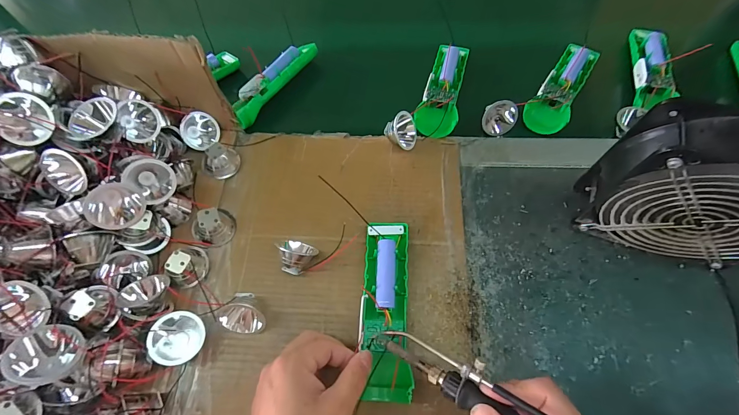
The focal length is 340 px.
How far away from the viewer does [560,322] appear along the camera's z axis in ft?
1.06

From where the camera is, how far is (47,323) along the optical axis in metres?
0.26

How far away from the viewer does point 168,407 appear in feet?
0.95

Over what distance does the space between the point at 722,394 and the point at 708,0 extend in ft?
2.01

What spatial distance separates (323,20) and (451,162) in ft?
2.07

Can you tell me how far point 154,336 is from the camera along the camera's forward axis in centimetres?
28.9

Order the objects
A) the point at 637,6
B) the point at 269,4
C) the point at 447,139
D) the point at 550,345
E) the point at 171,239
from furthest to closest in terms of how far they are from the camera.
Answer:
the point at 269,4 > the point at 637,6 > the point at 447,139 > the point at 171,239 > the point at 550,345

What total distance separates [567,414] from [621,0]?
2.659ft

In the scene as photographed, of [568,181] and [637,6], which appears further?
[637,6]

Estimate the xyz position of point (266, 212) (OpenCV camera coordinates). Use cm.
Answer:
(-11.6, 0.5, 37.6)

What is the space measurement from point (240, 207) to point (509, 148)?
1.040 feet

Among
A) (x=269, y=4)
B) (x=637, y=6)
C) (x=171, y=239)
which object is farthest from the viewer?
(x=269, y=4)

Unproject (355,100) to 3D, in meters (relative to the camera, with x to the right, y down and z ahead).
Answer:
(-0.038, -0.291, 0.918)

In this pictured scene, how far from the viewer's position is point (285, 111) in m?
0.88

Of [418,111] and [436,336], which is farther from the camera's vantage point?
[418,111]

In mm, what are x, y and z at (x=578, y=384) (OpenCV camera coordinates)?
(185, 156, 297)

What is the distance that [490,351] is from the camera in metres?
0.32

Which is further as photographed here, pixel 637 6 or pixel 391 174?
pixel 637 6

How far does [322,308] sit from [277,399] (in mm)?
102

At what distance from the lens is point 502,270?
13.57 inches

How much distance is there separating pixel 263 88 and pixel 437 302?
32.7 centimetres

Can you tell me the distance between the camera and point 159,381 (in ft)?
0.98

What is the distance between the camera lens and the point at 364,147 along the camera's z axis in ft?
1.32
